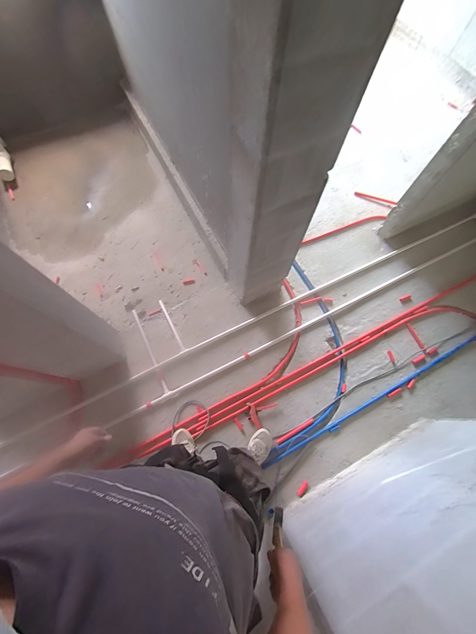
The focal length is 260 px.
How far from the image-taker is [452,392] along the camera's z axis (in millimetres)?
1499

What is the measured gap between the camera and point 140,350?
1.591 m

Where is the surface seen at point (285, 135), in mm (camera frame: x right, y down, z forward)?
(127, -487, 689)

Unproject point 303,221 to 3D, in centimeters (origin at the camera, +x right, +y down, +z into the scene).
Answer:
(28.3, -41.2, 110.6)

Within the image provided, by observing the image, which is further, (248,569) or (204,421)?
(204,421)

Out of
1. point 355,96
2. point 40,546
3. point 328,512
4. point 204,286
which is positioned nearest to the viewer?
point 40,546

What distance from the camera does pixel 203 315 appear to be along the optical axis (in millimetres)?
1665

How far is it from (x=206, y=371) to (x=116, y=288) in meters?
1.109

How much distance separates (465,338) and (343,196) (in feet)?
4.301

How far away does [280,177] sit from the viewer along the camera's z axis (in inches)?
32.11

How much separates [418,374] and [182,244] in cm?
195.5

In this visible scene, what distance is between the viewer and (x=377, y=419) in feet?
4.787

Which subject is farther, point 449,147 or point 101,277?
point 101,277

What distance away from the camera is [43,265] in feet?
6.999

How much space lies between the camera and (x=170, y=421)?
143.1cm

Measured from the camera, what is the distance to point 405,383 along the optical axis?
151.8 centimetres

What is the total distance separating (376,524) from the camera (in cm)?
84.5

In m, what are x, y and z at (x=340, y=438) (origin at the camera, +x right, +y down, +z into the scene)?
(0.567, 0.673, 1.430)

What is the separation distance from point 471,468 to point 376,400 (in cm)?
63.1

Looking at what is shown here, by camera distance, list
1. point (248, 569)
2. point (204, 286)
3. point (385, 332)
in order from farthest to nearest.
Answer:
1. point (204, 286)
2. point (385, 332)
3. point (248, 569)

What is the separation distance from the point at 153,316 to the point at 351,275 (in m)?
1.350

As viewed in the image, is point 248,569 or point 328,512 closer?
point 248,569

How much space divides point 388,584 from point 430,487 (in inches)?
15.50
